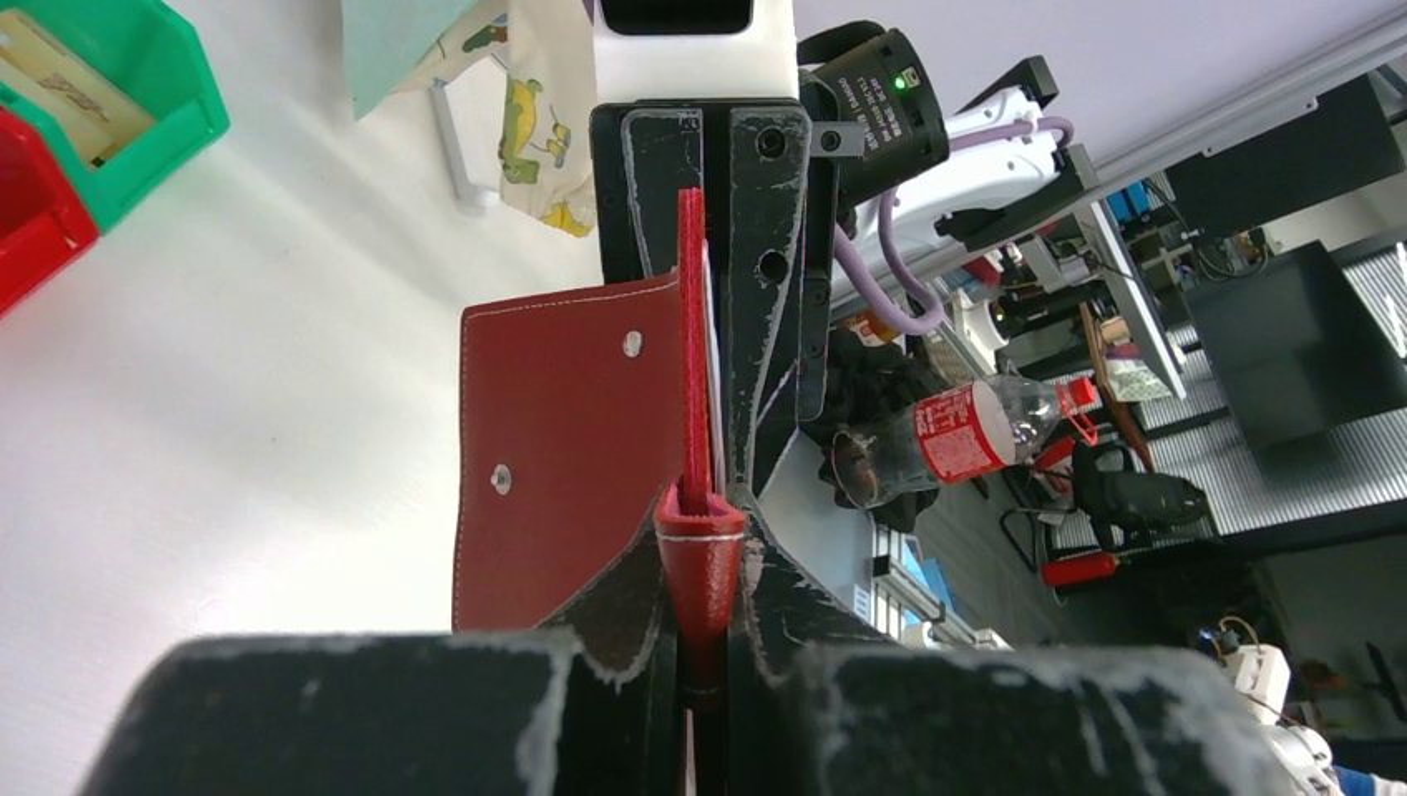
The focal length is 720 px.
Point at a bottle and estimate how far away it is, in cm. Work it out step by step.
Position in the image: (974, 430)
Edge pixels: (835, 469), (1095, 394)
Apparent size = sqrt((1095 - 835)**2 + (469 - 394)**2) = 271 px
Real size ~ 31.2 cm
Depth = focal length * real size / apparent size = 720 * 31.2 / 271 = 82.9 cm
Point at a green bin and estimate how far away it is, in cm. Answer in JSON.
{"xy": [133, 40], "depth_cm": 41.9}
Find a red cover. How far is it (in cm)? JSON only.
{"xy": [569, 405], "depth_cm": 18.5}
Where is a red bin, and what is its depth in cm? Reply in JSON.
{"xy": [45, 223], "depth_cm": 35.8}
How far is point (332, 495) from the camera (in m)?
0.462
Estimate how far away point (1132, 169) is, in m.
0.776
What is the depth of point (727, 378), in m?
0.184
